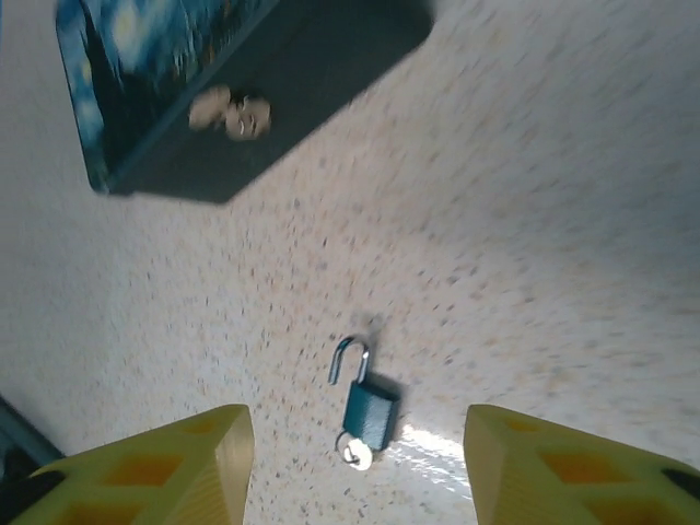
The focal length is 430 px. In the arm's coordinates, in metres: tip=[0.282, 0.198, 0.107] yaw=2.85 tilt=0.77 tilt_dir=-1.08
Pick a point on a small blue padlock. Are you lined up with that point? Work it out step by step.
Small blue padlock: pixel (373, 405)
Where the gripper would land, going straight down: (493, 362)
Offset right in the picture: about -0.053 m
Offset up in the picture: about -0.023 m
Picture right, in the arm's axes = (cos(yaw), sin(yaw)) = (cos(2.85), sin(2.85)) = (-0.958, 0.287)
Picture up, in the arm's axes = (-sin(yaw), cos(yaw)) = (-0.287, -0.958)
Move = offset right * picture right + offset up * picture up = -0.053 * (-0.958, 0.287) + (-0.023) * (-0.287, -0.958) = (0.057, 0.007) m
Target = tip + move = (0.282, 0.198) + (0.057, 0.007) = (0.339, 0.205) m
Length of the move = sqrt(0.057^2 + 0.007^2) = 0.057 m
Lined up (within 0.02 m)? 0.057 >= 0.02, so no
